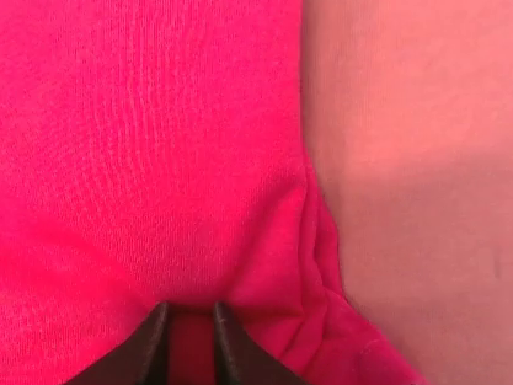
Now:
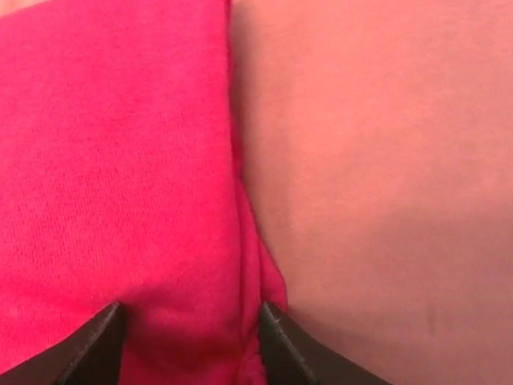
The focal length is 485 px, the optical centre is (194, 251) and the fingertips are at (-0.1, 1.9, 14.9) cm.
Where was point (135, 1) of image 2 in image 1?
out of view
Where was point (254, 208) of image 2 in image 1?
[310, 154]
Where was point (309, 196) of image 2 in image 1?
[369, 139]
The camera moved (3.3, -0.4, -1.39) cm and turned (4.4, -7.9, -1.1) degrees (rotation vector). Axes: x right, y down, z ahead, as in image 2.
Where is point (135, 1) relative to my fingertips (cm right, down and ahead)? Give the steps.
In image 1: out of view, so can't triangulate
Depth ~ 14.3 cm
Right of the camera = (x - centre x) * depth / focal length = (135 - 194) * 14.3 / 485 = -1.7 cm
Down from the camera = (y - centre y) * depth / focal length = (1 - 251) * 14.3 / 485 = -7.4 cm
From the fingertips = (right, down, depth) - fingertips = (-1.7, -7.4, 14.3) - (-0.1, 1.9, 14.9) = (-1.6, -9.3, -0.6) cm
Would the fingertips close on that exact spot? no
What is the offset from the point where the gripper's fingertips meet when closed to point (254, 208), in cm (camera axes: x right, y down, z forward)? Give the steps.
In image 1: (310, 154)
Lens distortion: small
Corrected for the turn = (310, 154) rotated by (-4.4, 7.9, 1.1) degrees = (383, 192)
Shift in x = 383 - 254 = 129 px
Pixels from centre = 383 - 194 = 189 px
Depth = (focal length * move right - pixels from centre * move ahead) / shift = (485 * 3.3 - 189 * (-1.39)) / 129 = (1600.5 - (-262.71)) / 129 = 1863.21 / 129 = 14.4 cm
Right of the camera = (x - centre x) * depth / focal length = (254 - 194) * 14.4 / 485 = 1.8 cm
Down from the camera = (y - centre y) * depth / focal length = (208 - 251) * 14.4 / 485 = -1.3 cm
From the fingertips = (right, down, depth) - fingertips = (1.8, -1.3, 14.4) - (-0.1, 1.9, 14.9) = (1.9, -3.2, -0.5) cm
Would the fingertips close on that exact spot? no
